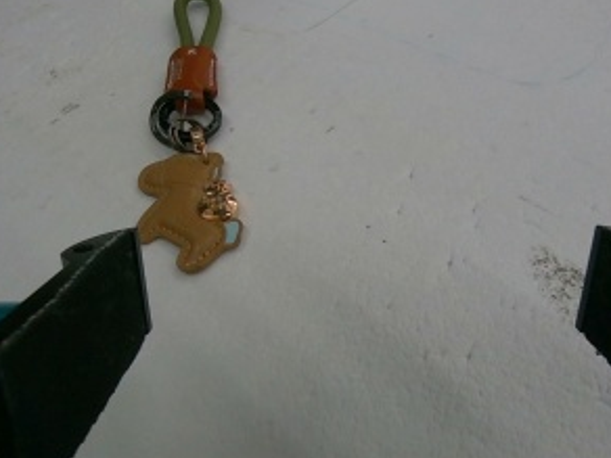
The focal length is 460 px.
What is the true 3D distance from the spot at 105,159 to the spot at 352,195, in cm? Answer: It comes to 10.8 centimetres.
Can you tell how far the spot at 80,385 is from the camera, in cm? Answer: Its depth is about 7.2 centimetres.
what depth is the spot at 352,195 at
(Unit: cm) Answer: The camera is 17.9 centimetres from the spot at 352,195.
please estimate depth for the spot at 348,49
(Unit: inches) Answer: I'd estimate 9.2 inches.
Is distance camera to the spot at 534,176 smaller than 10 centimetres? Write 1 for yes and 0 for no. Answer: 0
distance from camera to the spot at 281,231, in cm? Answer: Approximately 17.1 centimetres.
